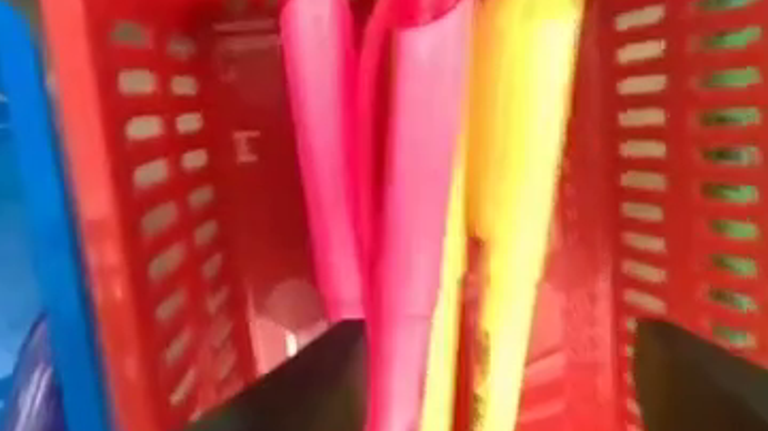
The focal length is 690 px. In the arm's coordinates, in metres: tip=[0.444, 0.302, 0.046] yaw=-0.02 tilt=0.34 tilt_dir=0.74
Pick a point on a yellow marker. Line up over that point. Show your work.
Yellow marker: at (513, 167)
Spot straight below the gripper: (476, 327)
Gap right in the image ≈ 0.003 m
Gap up in the image ≈ 0.029 m
Image right, in the arm's axes = (cos(yaw), sin(yaw)) = (cos(-0.02), sin(-0.02)) = (1.000, -0.020)
Image up, in the arm's axes = (-sin(yaw), cos(yaw)) = (0.020, 1.000)
Move = gap right · image right + gap up · image up = 0.003 · (1.000, -0.020) + 0.029 · (0.020, 1.000) = (0.004, 0.029) m
New position = tip + move = (0.444, 0.302) + (0.004, 0.029) = (0.448, 0.331) m
Distance to move = √(0.004² + 0.029²) = 0.029 m
Lined up before the move (within 0.02 m)? 0.029 ≥ 0.02, so no
